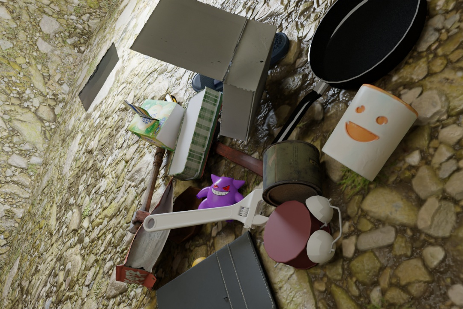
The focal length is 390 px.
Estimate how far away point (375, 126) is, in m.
0.486
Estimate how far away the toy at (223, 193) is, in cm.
75.4
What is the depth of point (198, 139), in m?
0.863
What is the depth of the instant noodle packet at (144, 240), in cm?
85.9
